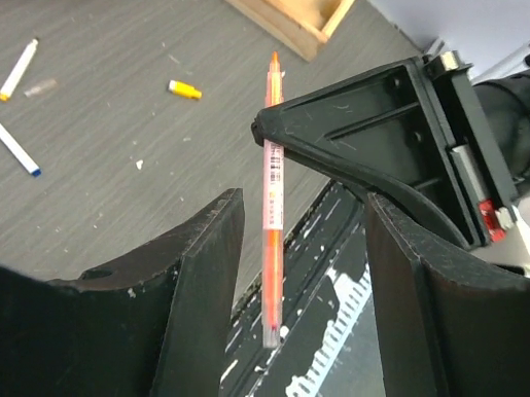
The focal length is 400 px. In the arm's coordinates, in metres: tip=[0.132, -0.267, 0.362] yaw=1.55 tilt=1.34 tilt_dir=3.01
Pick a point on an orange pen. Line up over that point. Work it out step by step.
Orange pen: at (273, 178)
Where the gripper would land: (258, 227)
Error right in the picture ≈ 0.004 m
Error up in the picture ≈ 0.023 m
Picture right, in the arm's axes = (cos(yaw), sin(yaw)) = (cos(1.55), sin(1.55)) = (0.021, 1.000)
Picture up, in the arm's axes = (-sin(yaw), cos(yaw)) = (-1.000, 0.021)
Move = error right * picture right + error up * picture up = 0.004 * (0.021, 1.000) + 0.023 * (-1.000, 0.021) = (-0.023, 0.004) m
New position = tip + move = (0.132, -0.267) + (-0.023, 0.004) = (0.109, -0.263) m
Distance to move = sqrt((-0.023)^2 + 0.004^2) = 0.023 m
Lined up to begin with (within 0.02 m)? 0.023 >= 0.02, so no
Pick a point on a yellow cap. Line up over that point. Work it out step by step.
Yellow cap: at (181, 88)
Where the gripper would land: (258, 227)
Error right in the picture ≈ -0.020 m
Error up in the picture ≈ 0.241 m
Picture right, in the arm's axes = (cos(yaw), sin(yaw)) = (cos(1.55), sin(1.55)) = (0.021, 1.000)
Picture up, in the arm's axes = (-sin(yaw), cos(yaw)) = (-1.000, 0.021)
Move = error right * picture right + error up * picture up = -0.020 * (0.021, 1.000) + 0.241 * (-1.000, 0.021) = (-0.241, -0.015) m
New position = tip + move = (0.132, -0.267) + (-0.241, -0.015) = (-0.109, -0.282) m
Distance to move = sqrt((-0.241)^2 + (-0.015)^2) = 0.241 m
Lined up to begin with (within 0.02 m)? 0.241 >= 0.02, so no
